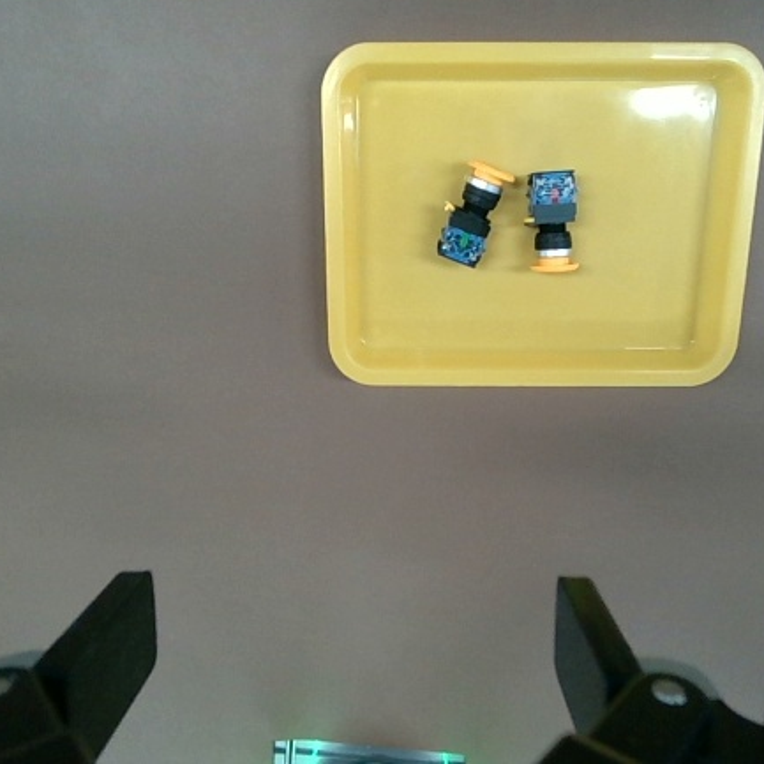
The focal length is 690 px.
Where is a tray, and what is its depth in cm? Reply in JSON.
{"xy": [669, 270], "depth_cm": 56.6}
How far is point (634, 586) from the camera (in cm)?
63.5
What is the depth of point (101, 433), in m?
0.608
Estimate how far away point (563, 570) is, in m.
0.632
